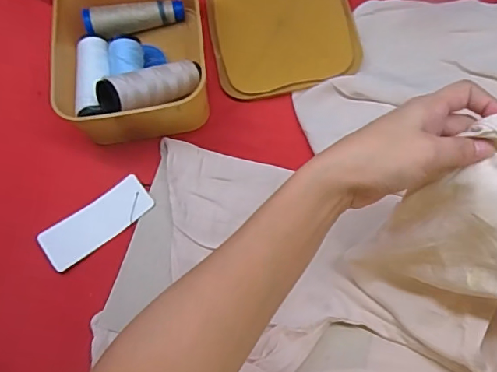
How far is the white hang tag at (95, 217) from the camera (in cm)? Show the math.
Edges: (45, 258), (147, 191)
Real size ≈ 12.9 cm
Size in pixels = sqrt((147 - 45)^2 + (258 - 191)^2) = 122 px
Focal length ≈ 480 px
Depth = focal length * real size / size in pixels = 480 * 12.9 / 122 = 50.8 cm
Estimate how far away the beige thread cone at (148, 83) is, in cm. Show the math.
Edges: (97, 100), (201, 75)
Real size ≈ 11.3 cm
Size in pixels = sqrt((201 - 97)^2 + (100 - 75)^2) = 107 px
Depth = focal length * real size / size in pixels = 480 * 11.3 / 107 = 50.7 cm
